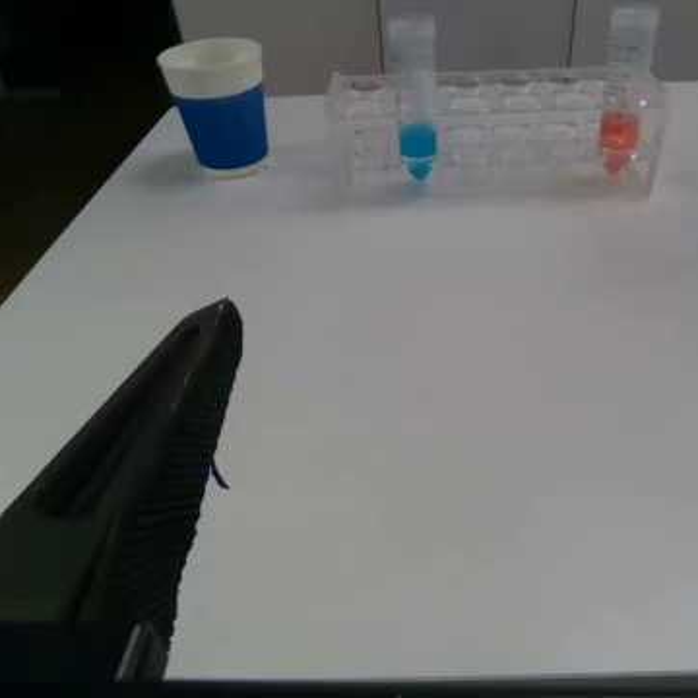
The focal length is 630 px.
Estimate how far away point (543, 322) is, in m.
0.359
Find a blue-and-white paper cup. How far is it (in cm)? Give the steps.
Pixel: (210, 66)
Endpoints: (208, 40), (217, 174)
Apparent size = √((217 − 208)² + (174 − 40)²) = 134 px
True size ≈ 10.5 cm
Distance = focal length × true size ÷ apparent size = 630 × 10.5 ÷ 134 = 49.4 cm
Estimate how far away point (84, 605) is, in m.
0.062
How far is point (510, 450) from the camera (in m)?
0.290
